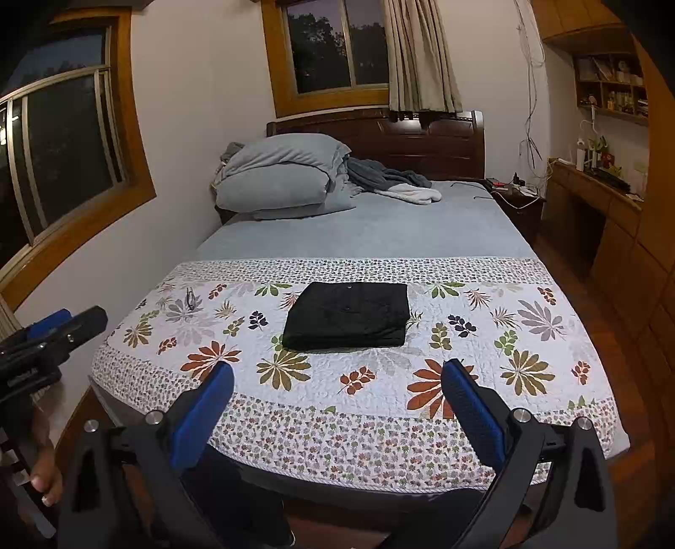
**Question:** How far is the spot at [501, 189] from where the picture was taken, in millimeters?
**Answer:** It's about 1577 mm away.

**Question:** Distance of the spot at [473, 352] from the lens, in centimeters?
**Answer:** 56.7 cm, roughly.

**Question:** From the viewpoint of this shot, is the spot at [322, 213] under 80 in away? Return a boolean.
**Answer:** True

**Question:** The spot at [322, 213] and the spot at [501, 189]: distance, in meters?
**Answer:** It comes to 1.381 m.

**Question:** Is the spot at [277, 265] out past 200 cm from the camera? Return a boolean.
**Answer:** False

